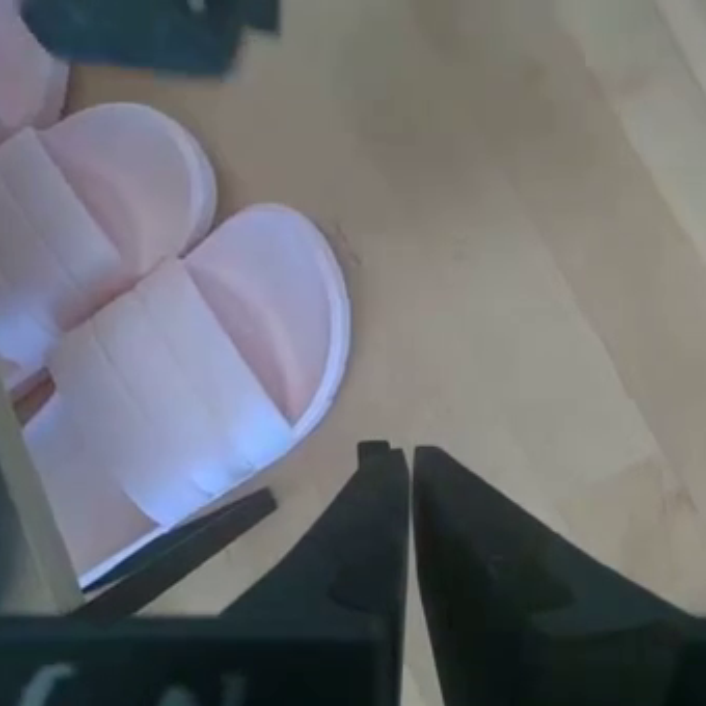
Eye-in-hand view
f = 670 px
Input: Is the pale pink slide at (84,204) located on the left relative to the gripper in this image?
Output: Yes
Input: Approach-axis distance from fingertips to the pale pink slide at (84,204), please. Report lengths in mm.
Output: 227
